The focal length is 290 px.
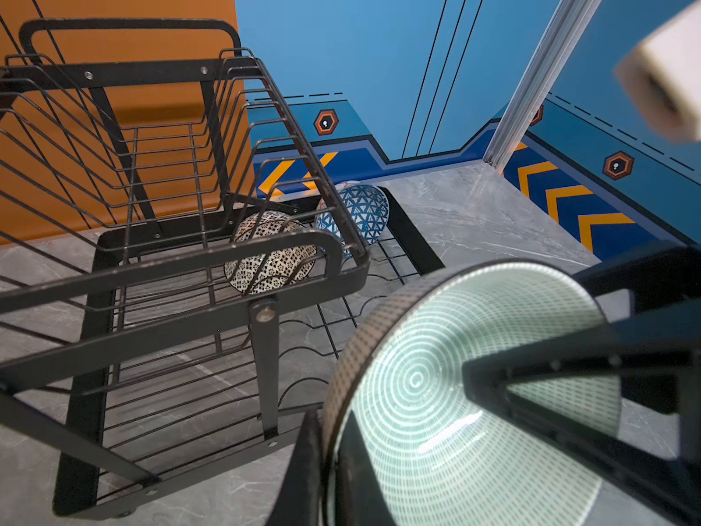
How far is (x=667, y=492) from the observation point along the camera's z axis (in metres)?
0.093

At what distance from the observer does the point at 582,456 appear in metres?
0.106

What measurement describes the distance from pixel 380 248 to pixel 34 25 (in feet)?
1.387

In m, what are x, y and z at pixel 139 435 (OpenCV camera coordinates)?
(-0.212, 0.163, 0.284)

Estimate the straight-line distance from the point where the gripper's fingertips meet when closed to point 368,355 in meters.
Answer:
0.034

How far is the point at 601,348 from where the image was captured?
9.5cm

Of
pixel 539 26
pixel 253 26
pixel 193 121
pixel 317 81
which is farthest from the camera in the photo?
pixel 539 26

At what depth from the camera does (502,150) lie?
0.730 meters

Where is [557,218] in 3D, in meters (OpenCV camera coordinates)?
(0.449, -0.092, 0.675)

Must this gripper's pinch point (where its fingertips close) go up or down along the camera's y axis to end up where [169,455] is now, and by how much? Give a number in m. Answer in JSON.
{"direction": "down", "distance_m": 0.127}

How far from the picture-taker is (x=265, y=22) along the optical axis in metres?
0.376

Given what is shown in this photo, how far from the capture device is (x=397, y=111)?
1.846 ft

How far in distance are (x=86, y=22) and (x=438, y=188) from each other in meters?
0.569

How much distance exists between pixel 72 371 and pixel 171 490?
21.2 centimetres

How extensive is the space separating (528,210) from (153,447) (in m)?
0.705

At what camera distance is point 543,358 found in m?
0.106

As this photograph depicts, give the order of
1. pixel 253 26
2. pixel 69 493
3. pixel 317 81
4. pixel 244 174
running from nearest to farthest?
pixel 69 493, pixel 253 26, pixel 317 81, pixel 244 174

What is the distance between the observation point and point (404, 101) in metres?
0.553

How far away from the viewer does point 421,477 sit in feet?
0.405

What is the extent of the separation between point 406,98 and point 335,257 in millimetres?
527

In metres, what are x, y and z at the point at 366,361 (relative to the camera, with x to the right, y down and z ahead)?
(0.004, 0.024, 0.077)

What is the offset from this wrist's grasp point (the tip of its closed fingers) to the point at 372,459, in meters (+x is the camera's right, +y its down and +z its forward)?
(0.016, 0.021, 0.020)

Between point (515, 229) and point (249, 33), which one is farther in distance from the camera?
point (515, 229)

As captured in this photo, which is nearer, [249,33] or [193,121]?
[249,33]

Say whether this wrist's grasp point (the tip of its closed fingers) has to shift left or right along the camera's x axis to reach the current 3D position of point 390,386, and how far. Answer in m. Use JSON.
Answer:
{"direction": "right", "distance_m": 0.023}

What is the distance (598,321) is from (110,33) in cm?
49.3

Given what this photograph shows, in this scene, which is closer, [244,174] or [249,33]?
[249,33]
